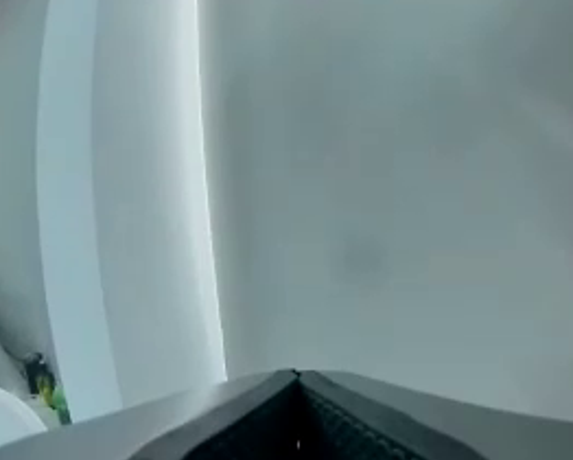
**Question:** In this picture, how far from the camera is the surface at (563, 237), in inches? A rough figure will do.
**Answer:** 10 in

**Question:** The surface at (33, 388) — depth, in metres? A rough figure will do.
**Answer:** 0.83 m

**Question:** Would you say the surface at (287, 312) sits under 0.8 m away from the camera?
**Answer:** Yes

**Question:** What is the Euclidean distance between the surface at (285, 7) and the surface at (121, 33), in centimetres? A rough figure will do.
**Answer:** 23 cm

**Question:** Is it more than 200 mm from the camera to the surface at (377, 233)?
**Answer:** Yes

